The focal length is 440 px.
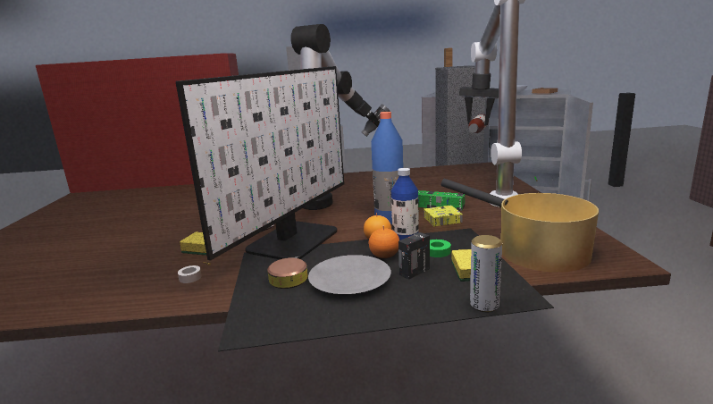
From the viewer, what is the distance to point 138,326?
2.834 feet

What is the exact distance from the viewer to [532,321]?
184.0cm

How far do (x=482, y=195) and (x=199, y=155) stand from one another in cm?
65.8

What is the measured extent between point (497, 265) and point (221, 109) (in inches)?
24.27

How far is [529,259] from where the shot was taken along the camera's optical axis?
95.0 cm

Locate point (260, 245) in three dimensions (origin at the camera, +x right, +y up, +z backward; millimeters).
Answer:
(-249, -112, -1136)

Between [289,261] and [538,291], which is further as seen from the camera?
[289,261]

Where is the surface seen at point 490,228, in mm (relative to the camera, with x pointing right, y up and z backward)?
(362, -71, -1184)

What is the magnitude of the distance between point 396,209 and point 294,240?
0.279 meters

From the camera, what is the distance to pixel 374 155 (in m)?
1.211

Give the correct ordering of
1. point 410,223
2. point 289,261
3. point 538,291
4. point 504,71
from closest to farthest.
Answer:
point 538,291, point 289,261, point 410,223, point 504,71

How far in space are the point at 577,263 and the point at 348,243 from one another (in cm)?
53.0

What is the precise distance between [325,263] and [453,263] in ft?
0.943

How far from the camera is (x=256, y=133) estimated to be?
0.999 metres

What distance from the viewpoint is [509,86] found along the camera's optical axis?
1.238 meters

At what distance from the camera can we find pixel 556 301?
1.970 metres

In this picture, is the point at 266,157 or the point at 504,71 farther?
the point at 504,71

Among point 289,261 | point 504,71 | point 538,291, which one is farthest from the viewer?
point 504,71

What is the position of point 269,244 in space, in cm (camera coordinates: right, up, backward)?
(-22.6, -11.0, -113.8)

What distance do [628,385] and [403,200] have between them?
1064 millimetres

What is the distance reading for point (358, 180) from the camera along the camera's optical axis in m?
1.724

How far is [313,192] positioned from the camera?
1.235m
